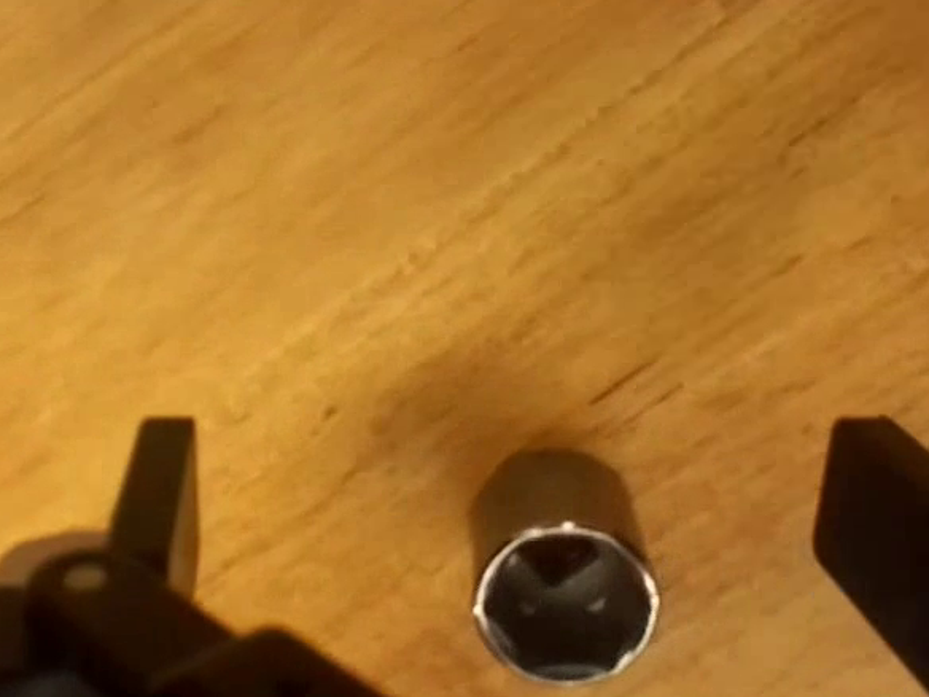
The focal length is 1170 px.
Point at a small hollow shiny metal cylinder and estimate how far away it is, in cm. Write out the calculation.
Position in the image: (563, 573)
Edge pixels: (563, 450), (567, 682)
Size in the image = √((567 − 563)² + (682 − 450)²) = 232 px
Real size ≈ 3.7 cm
Depth = focal length × real size ÷ size in the image = 1170 × 3.7 ÷ 232 = 18.7 cm
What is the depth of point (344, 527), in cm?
20.6
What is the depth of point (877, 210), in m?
0.18
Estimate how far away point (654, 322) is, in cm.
18.8
